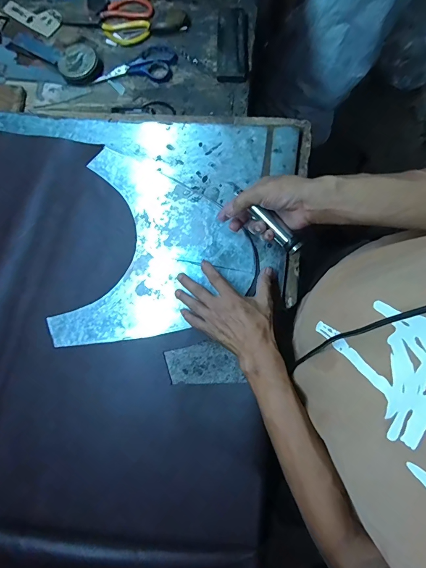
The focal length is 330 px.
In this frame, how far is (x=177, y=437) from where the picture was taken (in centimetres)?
50.2

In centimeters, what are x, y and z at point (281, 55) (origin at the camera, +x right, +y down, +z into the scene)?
(22.4, -75.0, 109.6)

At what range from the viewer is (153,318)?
1.752 feet

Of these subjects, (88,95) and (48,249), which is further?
(88,95)

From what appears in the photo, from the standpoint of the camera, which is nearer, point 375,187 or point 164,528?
point 375,187

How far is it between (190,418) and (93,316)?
0.222m

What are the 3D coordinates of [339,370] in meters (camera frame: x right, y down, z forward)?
(0.128, 0.088, 0.339)

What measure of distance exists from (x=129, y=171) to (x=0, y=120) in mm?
273

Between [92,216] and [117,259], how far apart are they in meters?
0.094

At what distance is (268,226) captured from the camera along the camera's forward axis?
0.466 metres

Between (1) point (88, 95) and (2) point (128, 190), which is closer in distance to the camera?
(2) point (128, 190)

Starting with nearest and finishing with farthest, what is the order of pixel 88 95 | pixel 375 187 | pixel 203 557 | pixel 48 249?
1. pixel 375 187
2. pixel 203 557
3. pixel 48 249
4. pixel 88 95

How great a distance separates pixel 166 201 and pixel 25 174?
0.266m

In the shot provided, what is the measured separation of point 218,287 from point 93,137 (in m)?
0.364

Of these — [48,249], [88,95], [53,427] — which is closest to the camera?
[53,427]

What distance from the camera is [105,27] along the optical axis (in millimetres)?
655

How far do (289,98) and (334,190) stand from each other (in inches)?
37.24

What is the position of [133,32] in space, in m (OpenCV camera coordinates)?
(-0.153, -0.485, 0.646)

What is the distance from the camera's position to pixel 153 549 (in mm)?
466

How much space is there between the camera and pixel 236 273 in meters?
0.529

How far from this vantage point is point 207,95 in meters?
0.621

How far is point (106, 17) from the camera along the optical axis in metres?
0.657

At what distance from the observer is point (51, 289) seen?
554 mm
